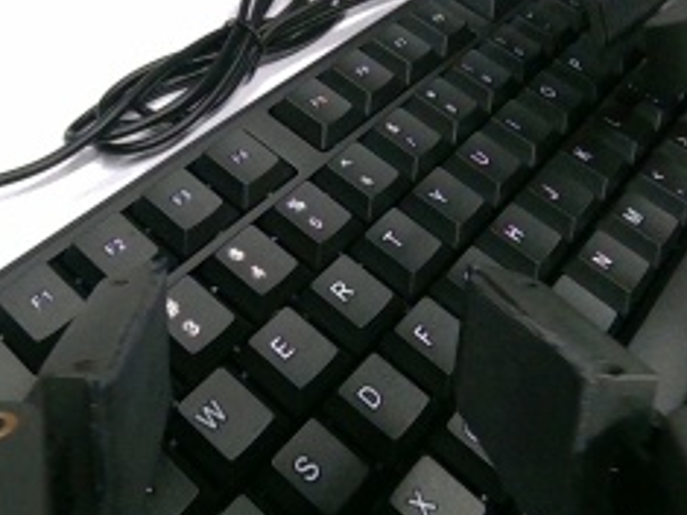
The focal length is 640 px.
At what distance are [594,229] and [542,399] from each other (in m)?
0.098

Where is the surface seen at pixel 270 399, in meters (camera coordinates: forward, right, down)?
(0.122, -0.014, 0.028)

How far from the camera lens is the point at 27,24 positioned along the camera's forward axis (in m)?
0.195

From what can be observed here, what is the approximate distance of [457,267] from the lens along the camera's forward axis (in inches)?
5.74

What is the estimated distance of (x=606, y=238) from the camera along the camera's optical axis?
162 mm

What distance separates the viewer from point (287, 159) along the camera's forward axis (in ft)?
0.516

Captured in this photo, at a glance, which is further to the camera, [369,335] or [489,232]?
[489,232]

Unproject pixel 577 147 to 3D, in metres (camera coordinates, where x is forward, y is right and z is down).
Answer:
(0.179, 0.061, -0.029)

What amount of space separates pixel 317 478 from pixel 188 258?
0.054 metres

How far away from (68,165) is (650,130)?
162 millimetres

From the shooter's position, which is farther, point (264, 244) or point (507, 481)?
point (264, 244)

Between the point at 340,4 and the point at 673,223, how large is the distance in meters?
0.123

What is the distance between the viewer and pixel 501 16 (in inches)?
8.40

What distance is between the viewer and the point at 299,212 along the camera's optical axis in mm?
144

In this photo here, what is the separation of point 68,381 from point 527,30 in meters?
0.184

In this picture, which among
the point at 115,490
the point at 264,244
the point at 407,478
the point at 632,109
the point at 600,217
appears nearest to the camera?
the point at 115,490

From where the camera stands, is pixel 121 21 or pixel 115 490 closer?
pixel 115 490

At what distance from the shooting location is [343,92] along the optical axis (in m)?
0.175

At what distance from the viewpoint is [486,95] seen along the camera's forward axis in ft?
0.606

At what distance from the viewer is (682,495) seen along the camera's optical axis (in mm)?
61

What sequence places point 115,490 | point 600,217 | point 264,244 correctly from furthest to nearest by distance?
point 600,217 → point 264,244 → point 115,490

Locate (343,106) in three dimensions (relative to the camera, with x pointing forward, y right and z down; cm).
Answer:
(16.6, -0.1, -3.9)

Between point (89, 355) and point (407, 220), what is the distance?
9.4cm
